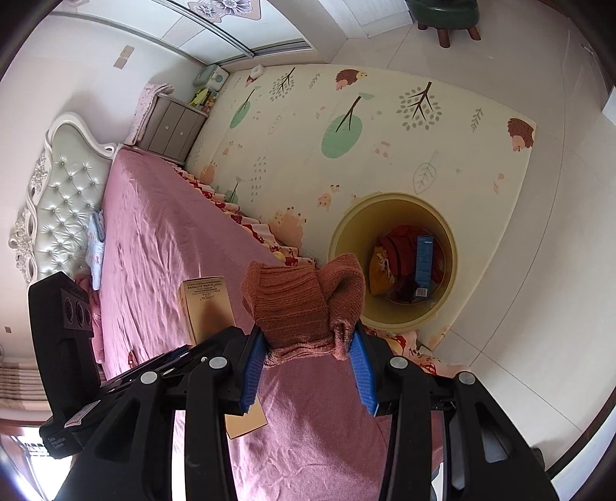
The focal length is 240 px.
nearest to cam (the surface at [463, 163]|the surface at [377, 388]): surface at [377, 388]
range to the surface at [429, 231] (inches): 22.8
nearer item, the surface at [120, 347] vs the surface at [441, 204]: surface at [441, 204]
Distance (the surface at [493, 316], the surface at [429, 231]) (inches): 13.4
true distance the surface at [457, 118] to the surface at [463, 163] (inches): 7.3
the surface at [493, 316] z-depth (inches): 20.9
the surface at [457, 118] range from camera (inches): 23.0
